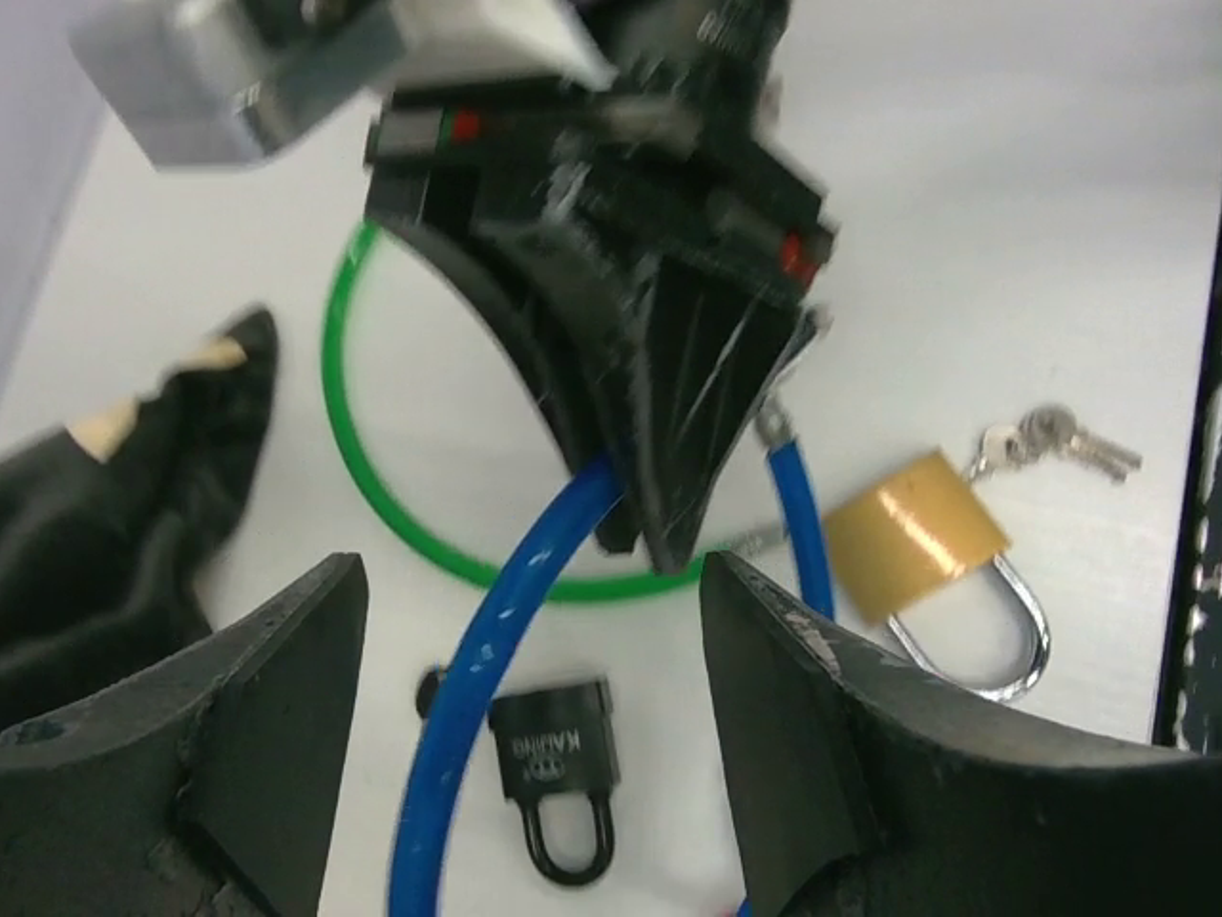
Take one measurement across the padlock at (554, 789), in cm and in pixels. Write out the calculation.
Actual size ≈ 5.3 cm
Edges: (504, 798), (617, 778)
Size in pixels = √((617 − 504)² + (798 − 778)²) = 115 px
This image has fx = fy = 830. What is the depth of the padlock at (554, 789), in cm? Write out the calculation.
Distance = focal length × actual size ÷ size in pixels = 830 × 5.3 ÷ 115 = 38.3 cm
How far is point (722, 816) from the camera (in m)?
0.36
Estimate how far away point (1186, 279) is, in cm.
34.5
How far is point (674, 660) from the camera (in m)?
0.38
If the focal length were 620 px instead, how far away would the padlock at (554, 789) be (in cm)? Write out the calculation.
Distance = focal length × actual size ÷ size in pixels = 620 × 5.3 ÷ 115 = 28.6 cm
